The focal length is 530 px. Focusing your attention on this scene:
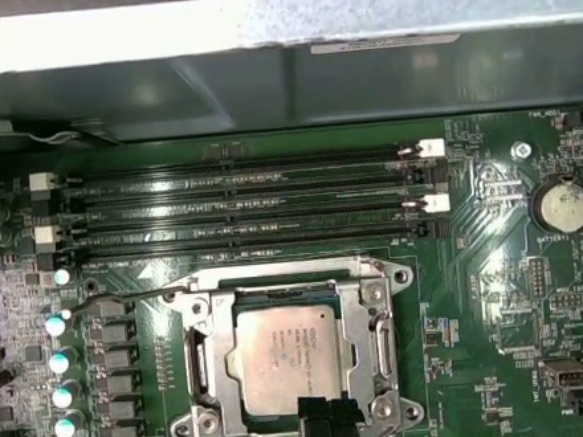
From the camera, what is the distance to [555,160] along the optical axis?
0.210 meters

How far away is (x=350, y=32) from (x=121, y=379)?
0.608 ft

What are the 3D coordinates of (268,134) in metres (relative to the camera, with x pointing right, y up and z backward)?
(-0.009, 0.033, -0.208)

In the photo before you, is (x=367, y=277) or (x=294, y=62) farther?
(x=367, y=277)

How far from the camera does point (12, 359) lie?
0.708 feet

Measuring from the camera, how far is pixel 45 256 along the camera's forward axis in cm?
19.5

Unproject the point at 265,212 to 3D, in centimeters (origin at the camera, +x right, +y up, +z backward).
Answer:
(-1.0, 0.2, -21.0)

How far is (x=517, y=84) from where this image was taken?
157mm

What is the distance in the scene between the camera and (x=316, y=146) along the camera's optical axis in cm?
20.9

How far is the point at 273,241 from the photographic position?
0.692 feet

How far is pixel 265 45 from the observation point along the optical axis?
6.3cm

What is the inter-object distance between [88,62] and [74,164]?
0.161m

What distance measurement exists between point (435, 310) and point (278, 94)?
0.117 meters

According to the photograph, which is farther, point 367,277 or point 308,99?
point 367,277

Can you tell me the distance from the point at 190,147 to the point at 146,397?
0.104 m

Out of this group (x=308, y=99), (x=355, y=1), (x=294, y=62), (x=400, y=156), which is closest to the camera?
(x=355, y=1)

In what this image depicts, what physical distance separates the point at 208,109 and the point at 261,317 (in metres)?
0.083

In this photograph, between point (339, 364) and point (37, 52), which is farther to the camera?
point (339, 364)

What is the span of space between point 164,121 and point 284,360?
10.2 cm

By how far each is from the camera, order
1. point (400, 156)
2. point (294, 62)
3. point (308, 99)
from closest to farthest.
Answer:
point (294, 62) → point (308, 99) → point (400, 156)

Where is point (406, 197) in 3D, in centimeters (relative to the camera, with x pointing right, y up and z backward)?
(4.5, 0.8, -20.6)

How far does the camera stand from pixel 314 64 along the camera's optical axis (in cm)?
11.6

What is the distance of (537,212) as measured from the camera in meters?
0.208
